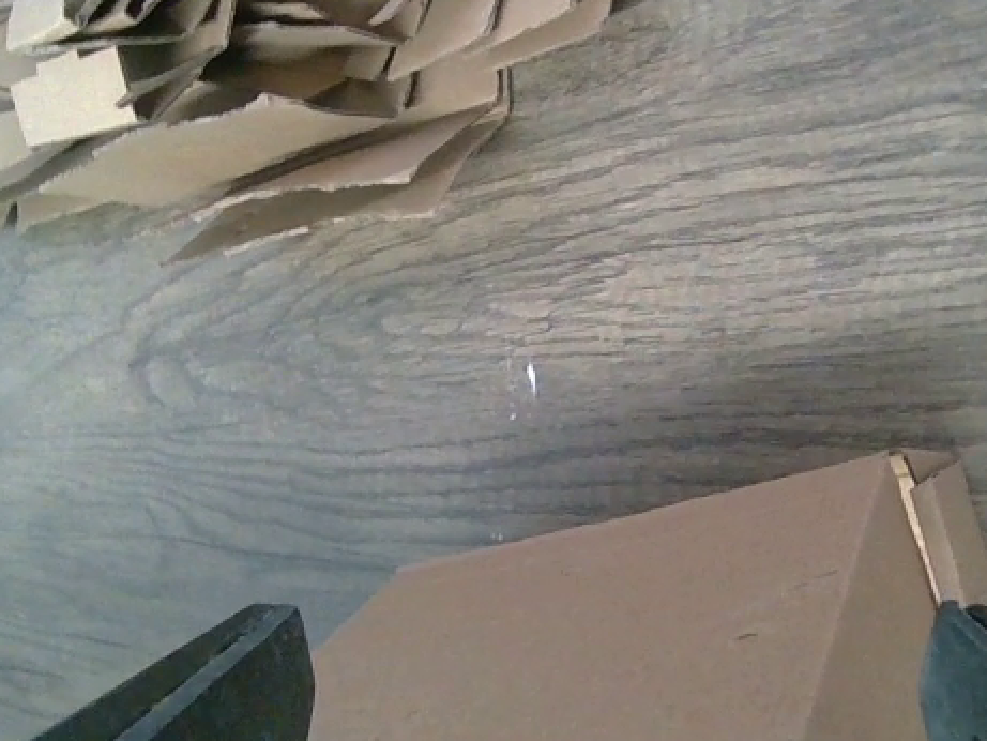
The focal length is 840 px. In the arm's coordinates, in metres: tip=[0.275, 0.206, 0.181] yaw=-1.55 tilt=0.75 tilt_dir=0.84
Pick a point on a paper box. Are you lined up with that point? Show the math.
Paper box: at (666, 686)
Where the gripper would land, going straight down: (866, 539)
Error right in the picture ≈ -0.027 m
Error up in the picture ≈ -0.024 m
Picture right, in the arm's axes = (cos(yaw), sin(yaw)) = (cos(-1.55), sin(-1.55)) = (0.021, -1.000)
Picture up, in the arm's axes = (-sin(yaw), cos(yaw)) = (1.000, 0.021)
Move = error right × picture right + error up × picture up = -0.027 × (0.021, -1.000) + (-0.024) × (1.000, 0.021) = (-0.025, 0.026) m
New position = tip + move = (0.275, 0.206) + (-0.025, 0.026) = (0.250, 0.232) m
Length of the move = √((-0.025)² + 0.026²) = 0.036 m
Lined up (within 0.02 m)? 0.036 ≥ 0.02, so no
